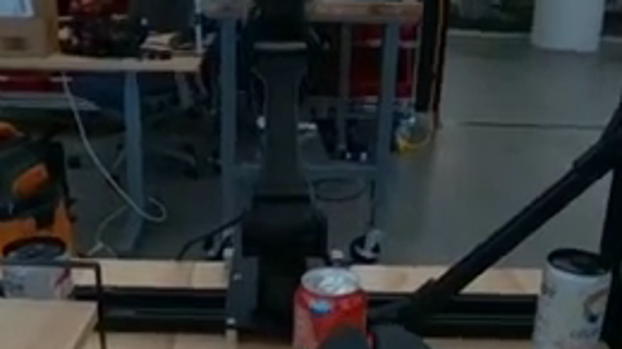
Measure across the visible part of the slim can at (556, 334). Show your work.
Real span ≈ 5.3 cm
Edge pixels: (535, 331), (596, 342)
Span in pixels = √((596 − 535)² + (342 − 331)²) = 62 px
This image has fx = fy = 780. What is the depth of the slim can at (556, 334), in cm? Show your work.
Depth = focal length × real span / span in pixels = 780 × 5.3 / 62 = 66.7 cm
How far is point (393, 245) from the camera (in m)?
3.11
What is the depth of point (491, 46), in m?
5.90
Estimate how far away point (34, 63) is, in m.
2.69
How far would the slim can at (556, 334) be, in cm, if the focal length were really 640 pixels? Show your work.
Depth = focal length × real span / span in pixels = 640 × 5.3 / 62 = 54.7 cm
